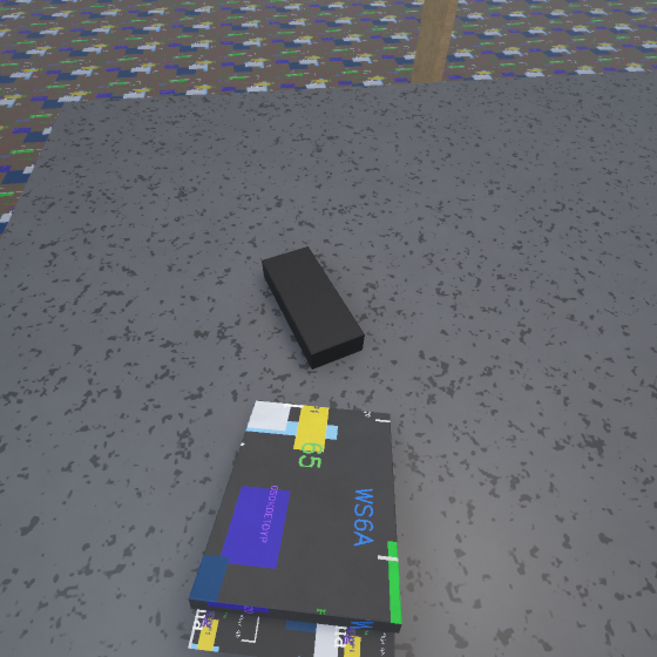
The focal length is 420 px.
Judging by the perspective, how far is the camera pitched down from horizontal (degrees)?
roughly 53 deg

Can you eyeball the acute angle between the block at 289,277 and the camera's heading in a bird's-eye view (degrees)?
roughly 26 deg

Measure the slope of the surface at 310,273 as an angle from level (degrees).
roughly 0 deg

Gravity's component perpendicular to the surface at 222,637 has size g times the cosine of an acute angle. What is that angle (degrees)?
roughly 0 deg

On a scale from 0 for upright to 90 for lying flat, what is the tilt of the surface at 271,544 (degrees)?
roughly 69 deg

